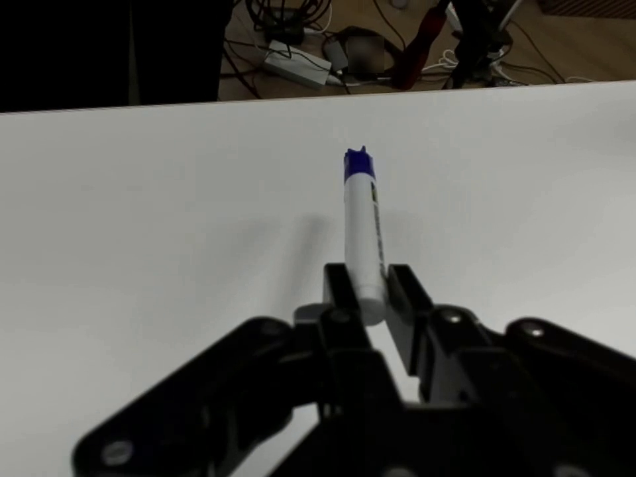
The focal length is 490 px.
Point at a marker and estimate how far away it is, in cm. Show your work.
Position in the image: (364, 244)
Endpoints: (345, 238), (380, 234)
Apparent span = √((380 − 345)² + (238 − 234)²) = 35 px
Physical span ≈ 1.4 cm
Distance from the camera = focal length × physical span ÷ apparent span = 490 × 1.4 ÷ 35 = 19.6 cm
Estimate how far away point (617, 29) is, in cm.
232.3
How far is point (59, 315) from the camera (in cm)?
24.6
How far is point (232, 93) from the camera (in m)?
1.475
